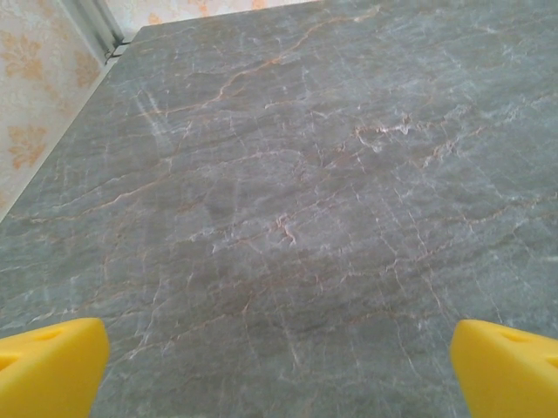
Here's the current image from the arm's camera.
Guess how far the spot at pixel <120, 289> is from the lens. 21 cm
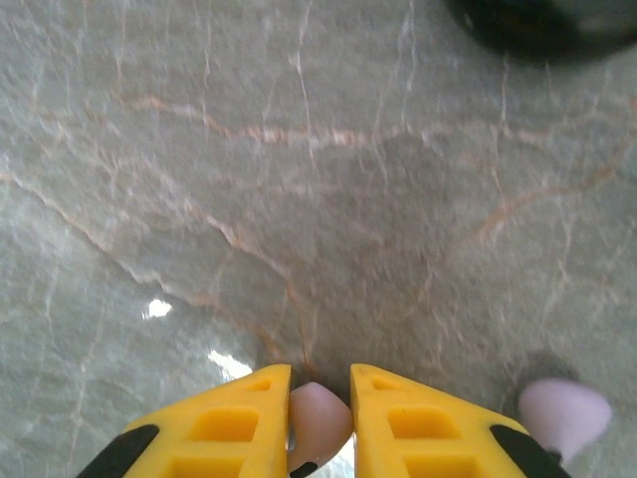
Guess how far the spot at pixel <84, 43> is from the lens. 9 cm
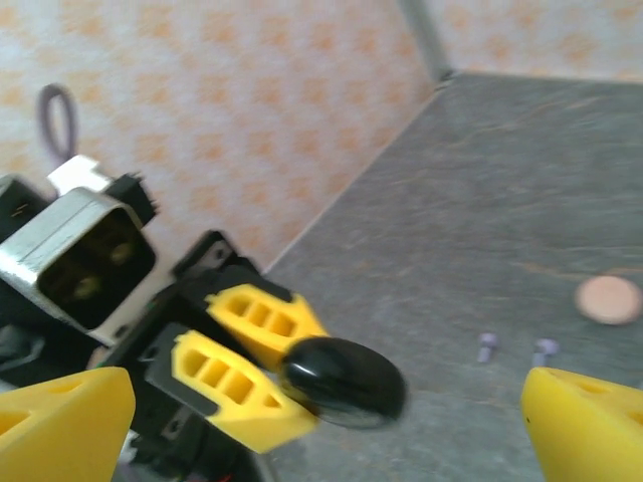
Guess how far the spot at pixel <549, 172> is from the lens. 53 cm
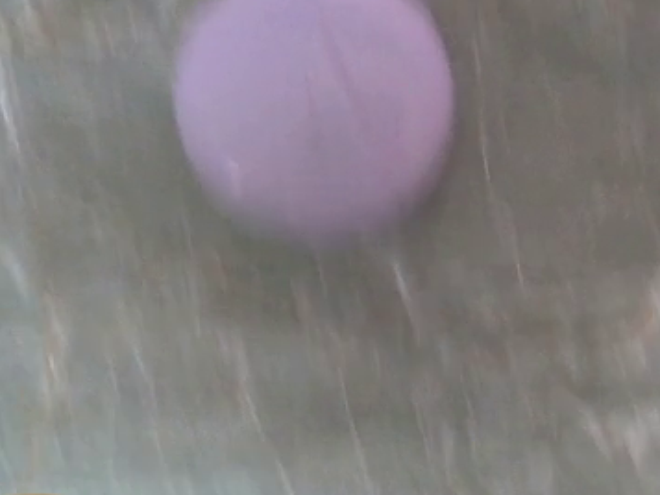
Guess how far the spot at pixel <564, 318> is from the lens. 14 cm
